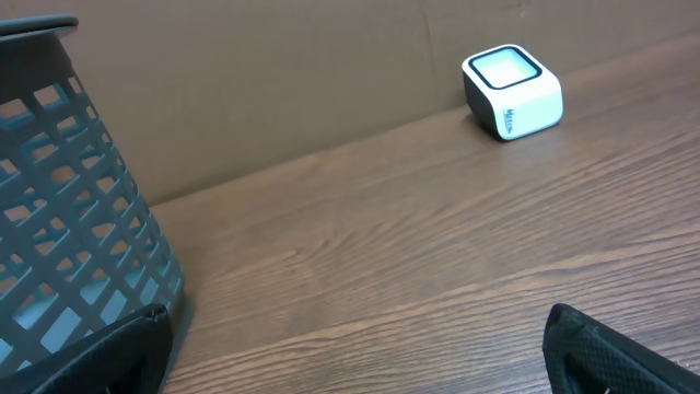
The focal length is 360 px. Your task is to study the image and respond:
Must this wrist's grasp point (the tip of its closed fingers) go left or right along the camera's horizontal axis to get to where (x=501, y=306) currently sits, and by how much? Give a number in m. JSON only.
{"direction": "right", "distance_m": 0.116}

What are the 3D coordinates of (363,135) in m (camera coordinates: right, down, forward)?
(0.020, -0.111, 0.628)

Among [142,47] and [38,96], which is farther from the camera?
[142,47]

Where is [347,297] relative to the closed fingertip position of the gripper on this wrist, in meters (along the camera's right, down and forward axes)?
(-0.004, 0.058, 0.233)

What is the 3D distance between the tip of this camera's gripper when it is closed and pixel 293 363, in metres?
0.220

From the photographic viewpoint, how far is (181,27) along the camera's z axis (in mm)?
529

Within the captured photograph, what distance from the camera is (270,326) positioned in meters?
0.326

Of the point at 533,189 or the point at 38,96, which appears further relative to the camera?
the point at 533,189

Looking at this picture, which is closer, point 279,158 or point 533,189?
point 533,189

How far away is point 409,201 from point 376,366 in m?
0.206

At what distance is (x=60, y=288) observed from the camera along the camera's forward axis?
0.737ft

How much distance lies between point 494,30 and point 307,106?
1.054ft

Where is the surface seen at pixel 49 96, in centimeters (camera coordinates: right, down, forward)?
(-21.9, -7.3, 25.5)

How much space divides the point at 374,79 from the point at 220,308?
0.414 meters

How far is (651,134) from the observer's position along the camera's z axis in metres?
0.392

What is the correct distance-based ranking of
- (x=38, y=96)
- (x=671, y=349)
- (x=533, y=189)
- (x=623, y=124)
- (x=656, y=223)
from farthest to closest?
(x=623, y=124), (x=533, y=189), (x=656, y=223), (x=38, y=96), (x=671, y=349)

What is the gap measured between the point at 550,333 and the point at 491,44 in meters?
0.580

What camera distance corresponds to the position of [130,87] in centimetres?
56.9

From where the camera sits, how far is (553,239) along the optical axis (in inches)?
12.24

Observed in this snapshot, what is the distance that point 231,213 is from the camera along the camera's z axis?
53.5 centimetres

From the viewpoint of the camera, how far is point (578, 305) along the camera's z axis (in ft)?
0.834

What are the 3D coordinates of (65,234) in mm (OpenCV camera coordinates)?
(-193, 25, 236)

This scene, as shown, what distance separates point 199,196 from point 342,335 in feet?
1.441

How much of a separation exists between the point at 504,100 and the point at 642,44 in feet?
1.124

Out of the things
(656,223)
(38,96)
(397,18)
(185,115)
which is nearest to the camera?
(38,96)

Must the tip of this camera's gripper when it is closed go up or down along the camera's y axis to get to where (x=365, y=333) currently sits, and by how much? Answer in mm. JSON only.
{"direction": "down", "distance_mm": 77}

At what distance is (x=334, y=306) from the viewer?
324mm
